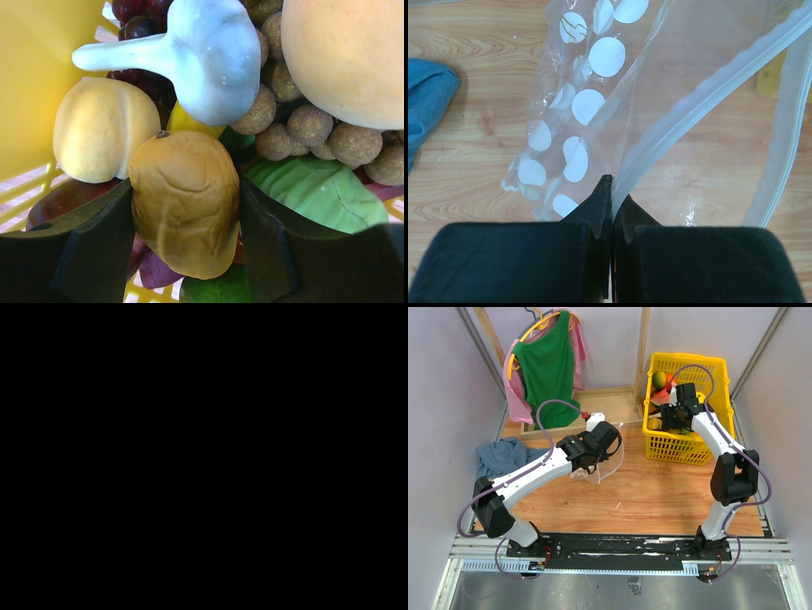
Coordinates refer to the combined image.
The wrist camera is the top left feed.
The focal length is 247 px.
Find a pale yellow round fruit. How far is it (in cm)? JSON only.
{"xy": [101, 130], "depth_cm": 12.6}
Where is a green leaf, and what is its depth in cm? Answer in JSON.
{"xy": [315, 188], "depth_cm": 13.0}
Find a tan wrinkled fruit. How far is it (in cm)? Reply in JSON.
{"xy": [183, 183], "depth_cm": 10.3}
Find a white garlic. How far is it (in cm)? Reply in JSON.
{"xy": [208, 57], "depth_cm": 10.2}
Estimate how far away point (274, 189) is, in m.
0.139
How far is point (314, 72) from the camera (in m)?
0.085
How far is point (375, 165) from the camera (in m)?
0.136
